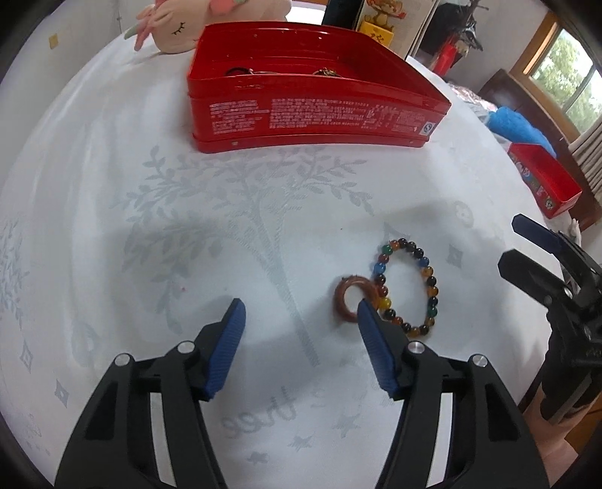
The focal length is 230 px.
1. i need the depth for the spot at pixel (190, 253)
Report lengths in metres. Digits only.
0.133
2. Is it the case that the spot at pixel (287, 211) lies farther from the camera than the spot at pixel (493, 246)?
Nope
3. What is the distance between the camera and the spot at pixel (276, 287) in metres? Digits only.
0.135
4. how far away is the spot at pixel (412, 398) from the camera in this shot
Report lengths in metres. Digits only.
0.052
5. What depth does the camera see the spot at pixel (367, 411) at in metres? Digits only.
0.112
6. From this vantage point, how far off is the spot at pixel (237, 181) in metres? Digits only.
0.160
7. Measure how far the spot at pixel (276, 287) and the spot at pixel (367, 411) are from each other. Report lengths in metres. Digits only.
0.097
